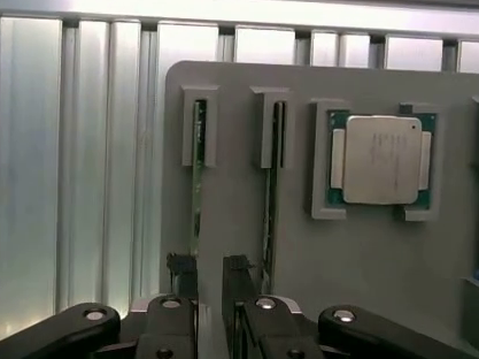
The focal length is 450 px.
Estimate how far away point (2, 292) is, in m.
0.24
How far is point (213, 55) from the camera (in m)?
0.23
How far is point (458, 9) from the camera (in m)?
0.24
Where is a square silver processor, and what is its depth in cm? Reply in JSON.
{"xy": [381, 143], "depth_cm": 21.8}
